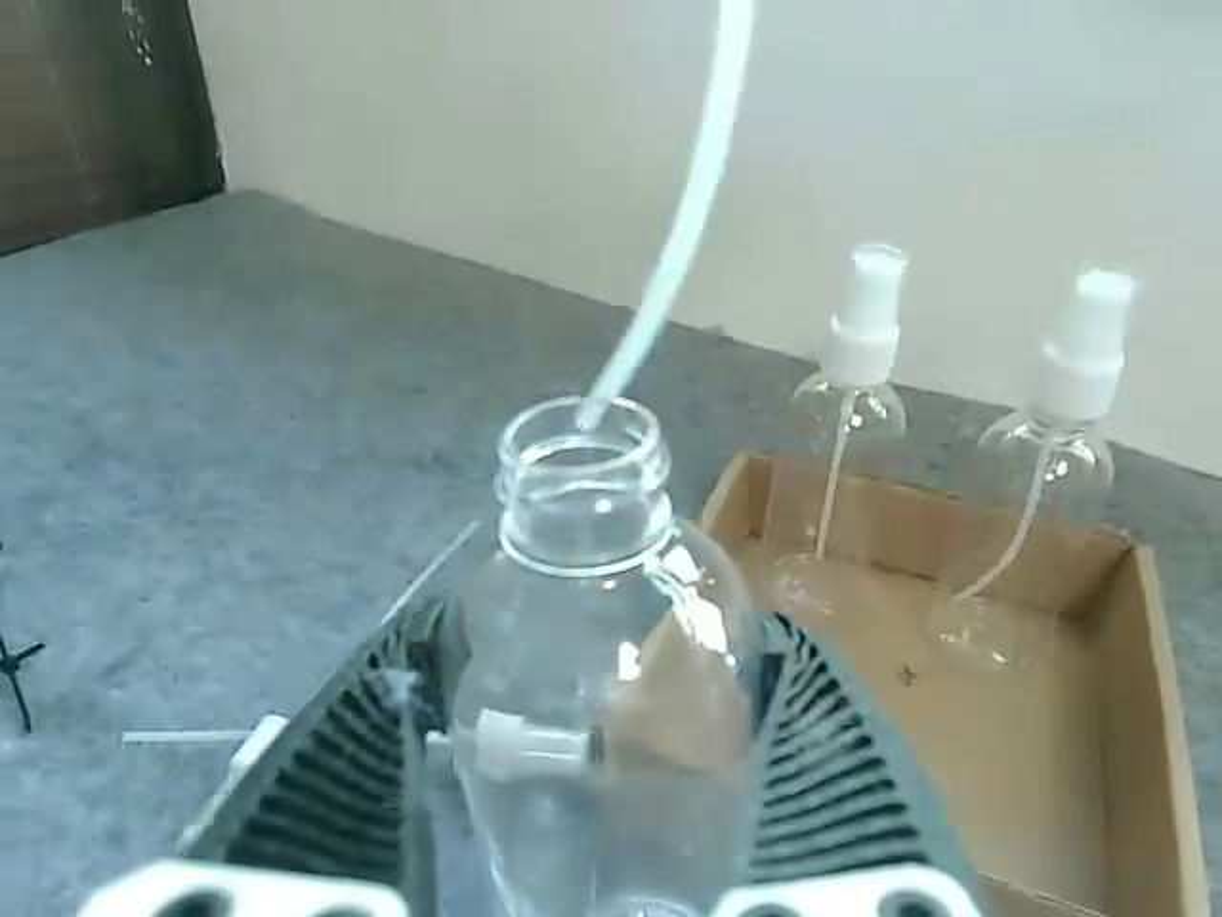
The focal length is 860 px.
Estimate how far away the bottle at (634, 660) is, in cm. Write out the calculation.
Real span ~ 3.5 cm
Opposite edges: (471, 654), (759, 665)
Apparent span = sqrt((759 - 471)**2 + (665 - 654)**2) = 288 px
Distance = focal length * real span / apparent span = 860 * 3.5 / 288 = 10.5 cm
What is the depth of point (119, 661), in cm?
30.3
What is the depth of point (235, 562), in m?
0.346
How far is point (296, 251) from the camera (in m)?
0.615
